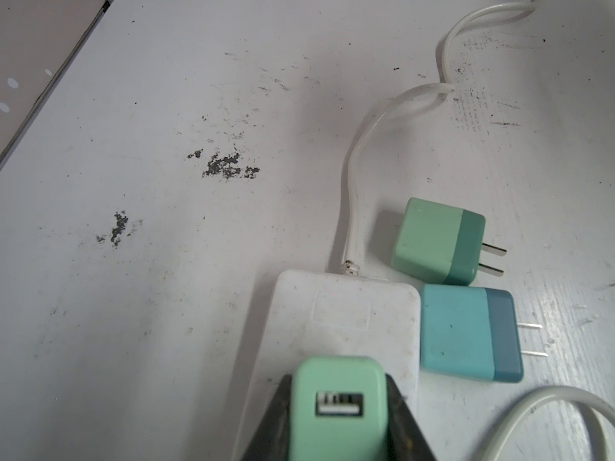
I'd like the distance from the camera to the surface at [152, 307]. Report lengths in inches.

7.7 inches

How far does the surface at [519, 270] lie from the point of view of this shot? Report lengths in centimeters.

15.8 centimeters

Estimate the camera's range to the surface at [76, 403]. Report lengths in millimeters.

177 millimeters

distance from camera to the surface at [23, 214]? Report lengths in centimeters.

25.3 centimeters

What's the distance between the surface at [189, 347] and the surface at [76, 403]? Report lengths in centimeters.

6.8 centimeters

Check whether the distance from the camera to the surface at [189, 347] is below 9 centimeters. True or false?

False

